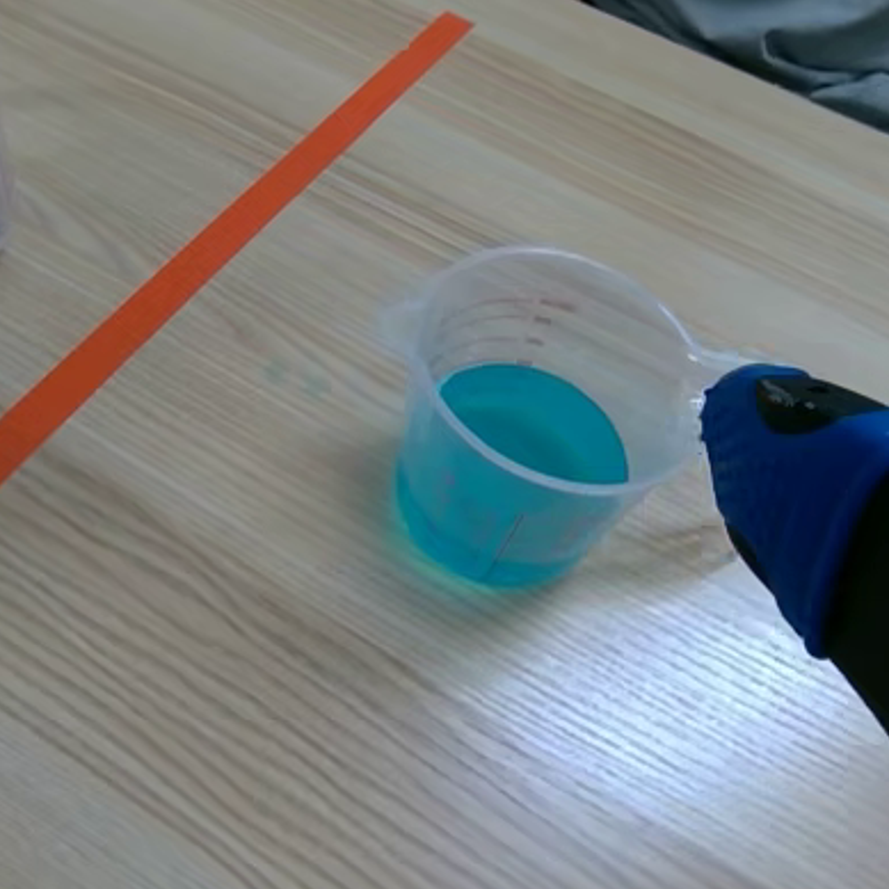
<question>Direction check: does moving the cup to the thin orange-red strip mean going left or right in the image?</question>
<answer>Left</answer>
<question>Quick one: the cup wider than 0.2 m? Reply YES or NO.</question>
<answer>NO</answer>
